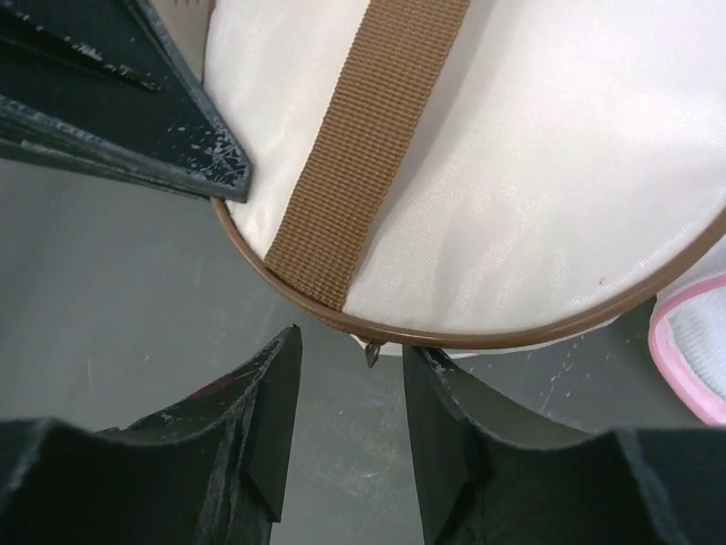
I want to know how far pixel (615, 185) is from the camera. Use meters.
0.11 meters
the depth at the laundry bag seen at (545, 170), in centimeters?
12 centimeters
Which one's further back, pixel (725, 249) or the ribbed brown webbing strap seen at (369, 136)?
pixel (725, 249)
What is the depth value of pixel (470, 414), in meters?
0.08 meters
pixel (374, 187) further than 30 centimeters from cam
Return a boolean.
false
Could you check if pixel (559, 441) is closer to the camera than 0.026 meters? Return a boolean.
false
